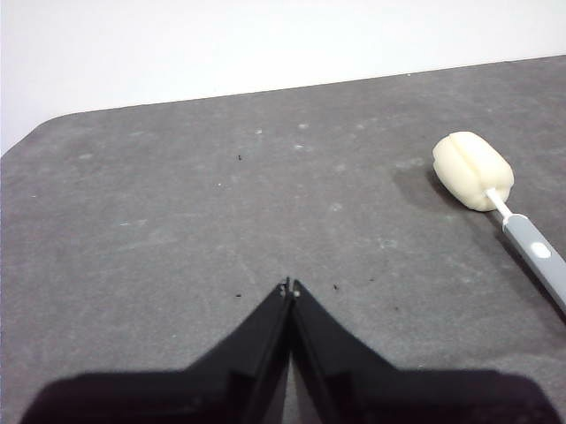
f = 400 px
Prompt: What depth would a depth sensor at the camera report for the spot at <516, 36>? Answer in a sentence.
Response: That's 717 mm.

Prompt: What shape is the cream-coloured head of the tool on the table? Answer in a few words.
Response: Rounded, like an egg

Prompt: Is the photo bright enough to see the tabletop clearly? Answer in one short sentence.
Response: Yes, the lighting is bright enough to see the tabletop clearly.

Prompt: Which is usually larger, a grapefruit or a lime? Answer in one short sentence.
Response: A grapefruit is usually larger than a lime.

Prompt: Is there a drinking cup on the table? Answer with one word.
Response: No

